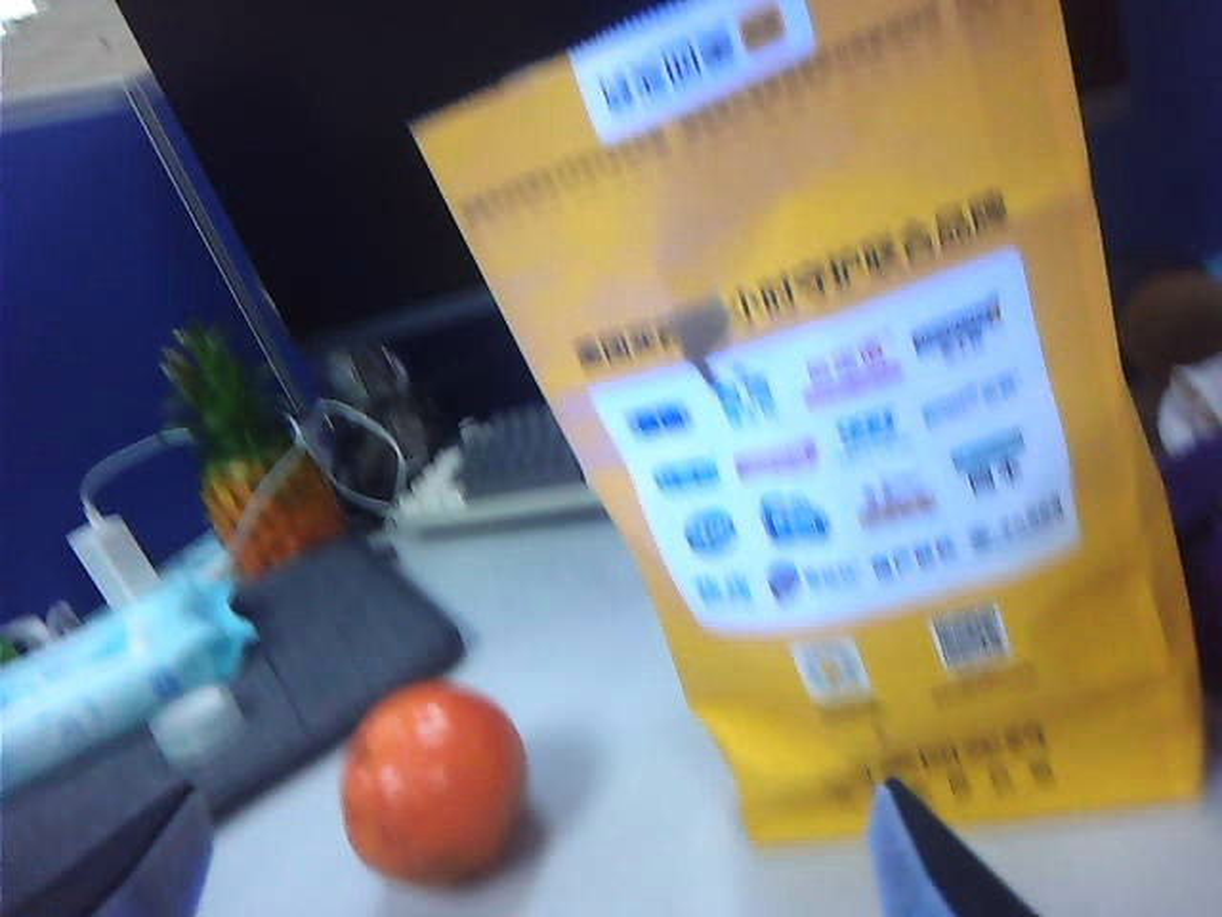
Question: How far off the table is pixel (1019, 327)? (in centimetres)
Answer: 18.2

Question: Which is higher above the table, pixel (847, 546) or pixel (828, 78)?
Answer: pixel (828, 78)

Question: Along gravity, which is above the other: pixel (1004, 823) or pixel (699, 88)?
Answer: pixel (699, 88)

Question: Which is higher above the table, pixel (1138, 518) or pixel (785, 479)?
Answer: pixel (785, 479)

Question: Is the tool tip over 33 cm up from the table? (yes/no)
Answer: no

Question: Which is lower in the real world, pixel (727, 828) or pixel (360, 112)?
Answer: pixel (727, 828)

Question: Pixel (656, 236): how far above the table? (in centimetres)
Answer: 23.3

